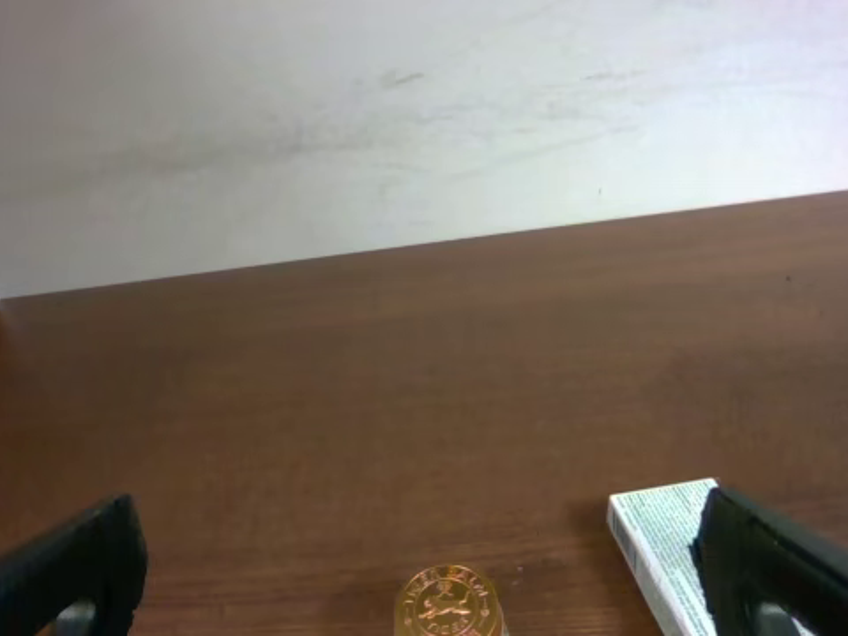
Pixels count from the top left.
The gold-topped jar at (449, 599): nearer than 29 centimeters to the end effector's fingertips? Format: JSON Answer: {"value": true}
